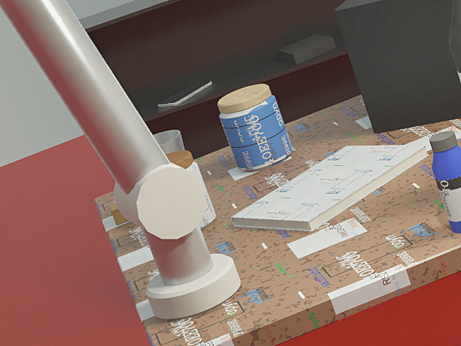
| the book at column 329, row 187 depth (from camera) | 2.01 m |
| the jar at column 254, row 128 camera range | 2.22 m |
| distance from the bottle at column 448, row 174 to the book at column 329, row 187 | 0.32 m |
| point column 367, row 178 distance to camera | 2.00 m |
